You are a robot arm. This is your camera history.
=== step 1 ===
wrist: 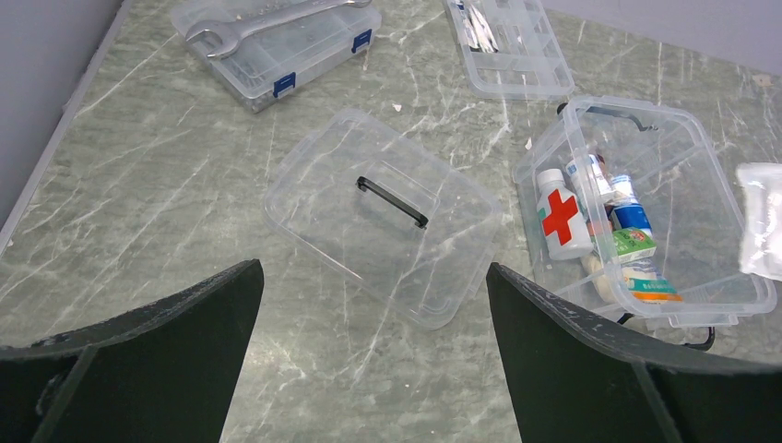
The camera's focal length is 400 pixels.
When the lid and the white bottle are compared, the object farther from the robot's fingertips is the lid.
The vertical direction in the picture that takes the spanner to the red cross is down.
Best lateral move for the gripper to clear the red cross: left.
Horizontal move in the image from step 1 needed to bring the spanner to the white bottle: right.
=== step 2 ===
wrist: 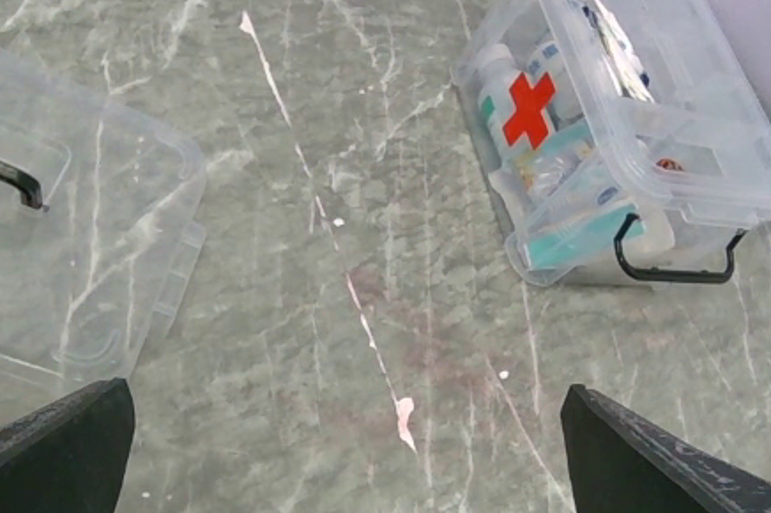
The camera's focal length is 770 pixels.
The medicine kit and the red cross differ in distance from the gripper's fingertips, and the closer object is the medicine kit.
